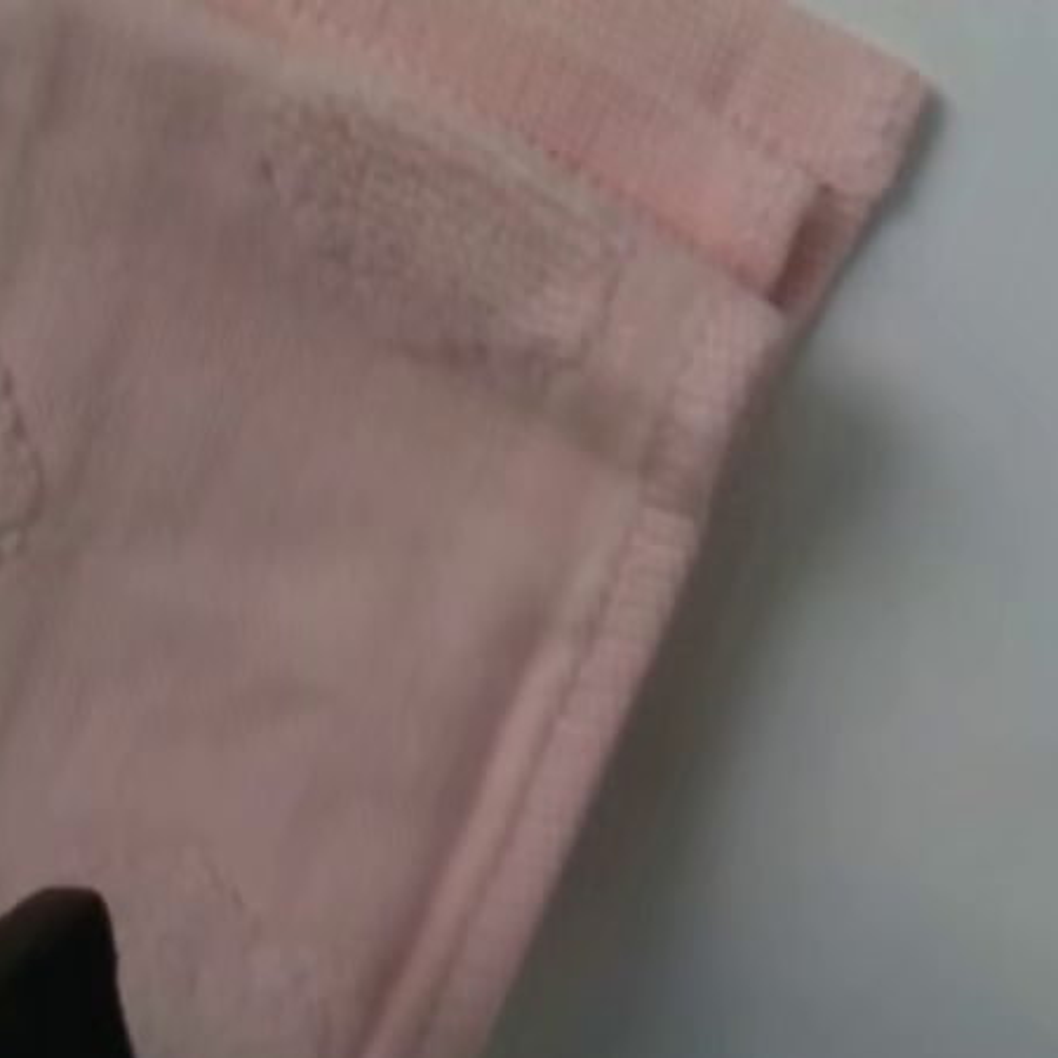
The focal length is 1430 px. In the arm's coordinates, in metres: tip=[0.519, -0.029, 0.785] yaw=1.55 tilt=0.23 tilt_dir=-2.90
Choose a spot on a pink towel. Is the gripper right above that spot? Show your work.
Pink towel: pixel (186, 330)
Where the gripper would land: (654, 735)
Offset right in the image ≈ -0.050 m
Offset up in the image ≈ 0.048 m
Image right, in the arm's axes = (cos(yaw), sin(yaw)) = (cos(1.55), sin(1.55)) = (0.021, 1.000)
Image up, in the arm's axes = (-sin(yaw), cos(yaw)) = (-1.000, 0.021)
Move = offset right × image right + offset up × image up = -0.050 × (0.021, 1.000) + 0.048 × (-1.000, 0.021) = (-0.049, -0.049) m
Goal = tip + move = (0.519, -0.029) + (-0.049, -0.049) = (0.470, -0.078) m
Distance to move = √((-0.049)² + (-0.049)²) = 0.069 m
Lined up (within 0.02 m)? 0.069 ≥ 0.02, so no
